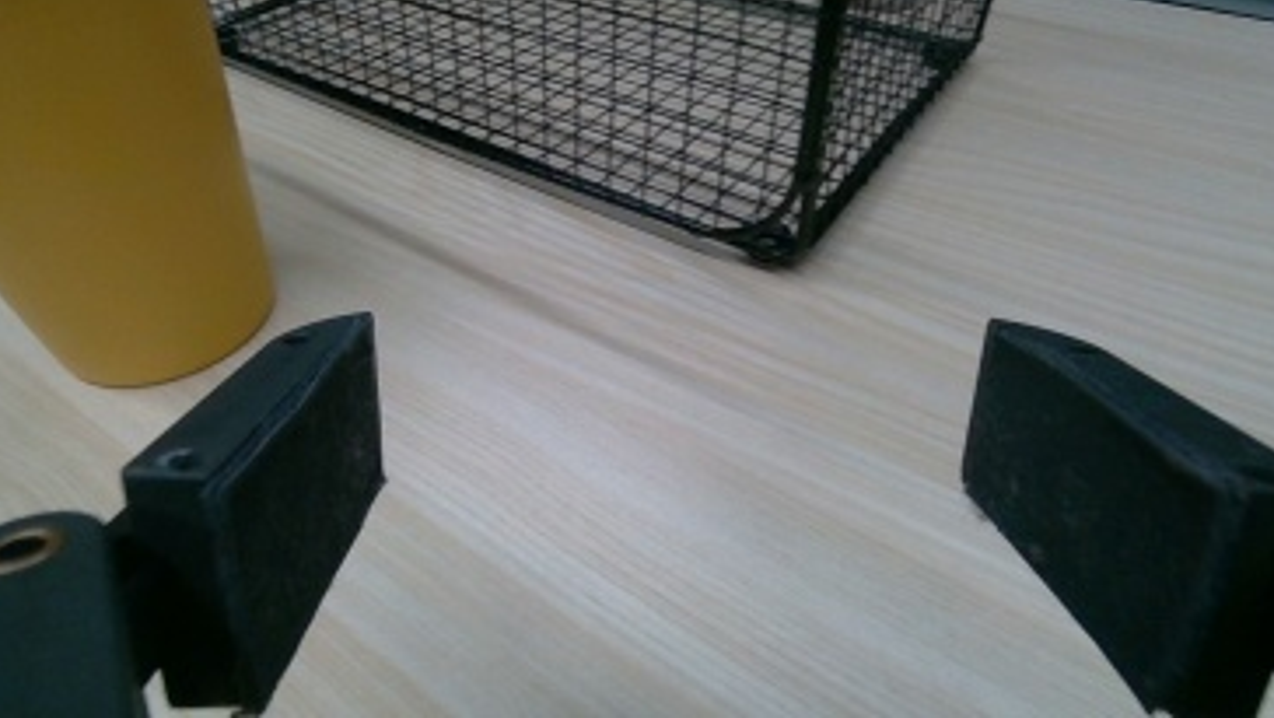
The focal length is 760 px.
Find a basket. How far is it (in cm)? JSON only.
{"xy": [715, 96], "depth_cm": 32.8}
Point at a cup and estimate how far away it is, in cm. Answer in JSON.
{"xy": [43, 113], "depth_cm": 14.6}
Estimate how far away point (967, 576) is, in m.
0.16
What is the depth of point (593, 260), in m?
0.24
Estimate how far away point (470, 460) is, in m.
0.18
